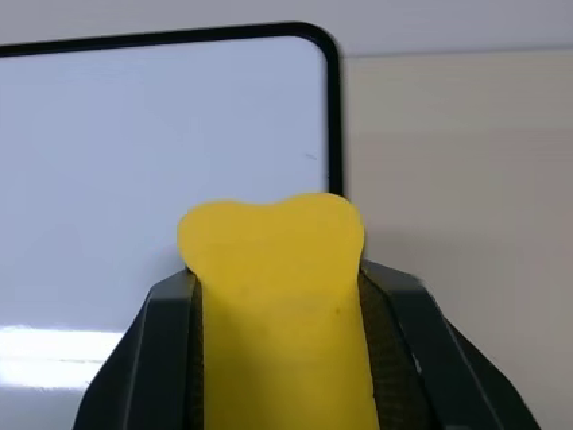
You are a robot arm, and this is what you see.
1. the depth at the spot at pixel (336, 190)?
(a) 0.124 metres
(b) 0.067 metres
a
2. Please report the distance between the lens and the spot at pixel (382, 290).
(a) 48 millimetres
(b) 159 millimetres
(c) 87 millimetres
c
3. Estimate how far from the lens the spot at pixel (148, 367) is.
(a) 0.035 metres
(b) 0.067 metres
b
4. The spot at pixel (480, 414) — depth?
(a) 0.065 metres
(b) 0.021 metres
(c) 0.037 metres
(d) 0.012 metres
a
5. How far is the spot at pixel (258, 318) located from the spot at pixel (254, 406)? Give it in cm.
1.5 centimetres
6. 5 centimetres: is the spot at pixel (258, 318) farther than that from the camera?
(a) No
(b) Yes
b
